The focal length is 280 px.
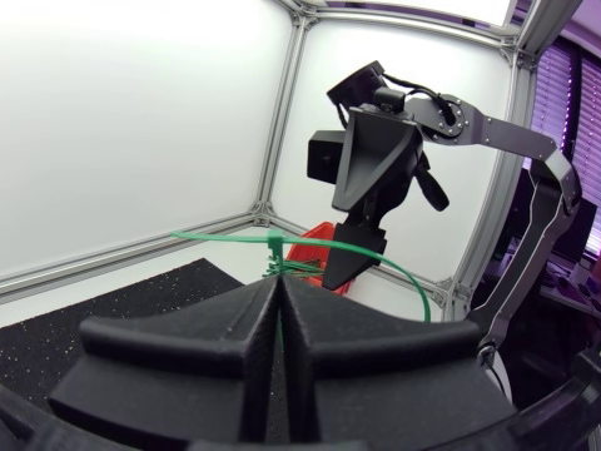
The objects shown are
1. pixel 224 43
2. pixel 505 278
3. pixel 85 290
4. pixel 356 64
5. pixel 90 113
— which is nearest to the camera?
pixel 505 278

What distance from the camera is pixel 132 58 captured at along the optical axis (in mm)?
426

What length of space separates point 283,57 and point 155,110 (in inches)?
19.97

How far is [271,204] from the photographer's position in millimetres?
1018

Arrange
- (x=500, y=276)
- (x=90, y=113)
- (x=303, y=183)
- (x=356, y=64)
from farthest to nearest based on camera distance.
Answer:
(x=500, y=276) > (x=303, y=183) > (x=356, y=64) > (x=90, y=113)

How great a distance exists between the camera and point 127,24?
0.37 metres

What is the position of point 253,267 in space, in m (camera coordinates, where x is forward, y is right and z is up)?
(0.728, -0.121, -0.110)

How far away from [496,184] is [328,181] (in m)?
0.61

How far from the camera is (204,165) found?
29.24 inches

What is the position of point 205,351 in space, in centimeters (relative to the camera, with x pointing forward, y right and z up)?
(3.8, -1.4, -1.9)

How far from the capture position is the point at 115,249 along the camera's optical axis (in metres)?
0.55

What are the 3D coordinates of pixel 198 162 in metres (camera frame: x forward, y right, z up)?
(0.720, -0.275, 0.170)

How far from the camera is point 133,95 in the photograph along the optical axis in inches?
18.58

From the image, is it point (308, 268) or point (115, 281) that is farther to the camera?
point (308, 268)

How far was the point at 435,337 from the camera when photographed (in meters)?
0.04

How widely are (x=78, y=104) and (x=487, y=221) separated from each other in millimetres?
990

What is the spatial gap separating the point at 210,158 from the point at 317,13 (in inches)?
23.77

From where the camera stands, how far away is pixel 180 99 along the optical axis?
58.5 centimetres

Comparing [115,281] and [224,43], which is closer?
[115,281]

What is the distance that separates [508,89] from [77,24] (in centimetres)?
102.0

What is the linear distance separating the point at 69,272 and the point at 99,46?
0.45 m

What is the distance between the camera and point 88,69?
1.166 feet
